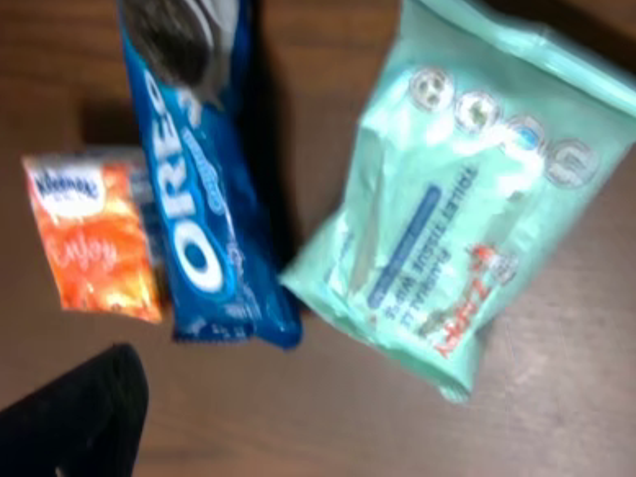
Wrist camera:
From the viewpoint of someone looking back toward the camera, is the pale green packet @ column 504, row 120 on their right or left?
left
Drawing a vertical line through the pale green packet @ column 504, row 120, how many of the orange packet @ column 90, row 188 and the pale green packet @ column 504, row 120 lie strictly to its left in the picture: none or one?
one
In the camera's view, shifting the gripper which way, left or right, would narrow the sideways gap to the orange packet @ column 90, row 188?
left
